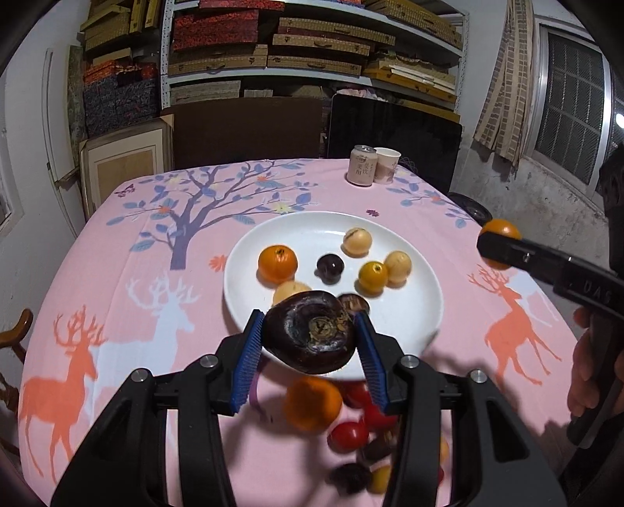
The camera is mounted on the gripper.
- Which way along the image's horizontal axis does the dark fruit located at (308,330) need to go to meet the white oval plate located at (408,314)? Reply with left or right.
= right
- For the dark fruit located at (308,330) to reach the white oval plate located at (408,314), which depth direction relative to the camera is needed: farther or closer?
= farther
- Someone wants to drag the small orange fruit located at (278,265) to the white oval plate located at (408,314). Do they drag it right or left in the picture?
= right
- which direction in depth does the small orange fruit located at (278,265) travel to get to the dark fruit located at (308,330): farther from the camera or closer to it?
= closer
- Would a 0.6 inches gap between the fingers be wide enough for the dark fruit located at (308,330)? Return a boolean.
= false
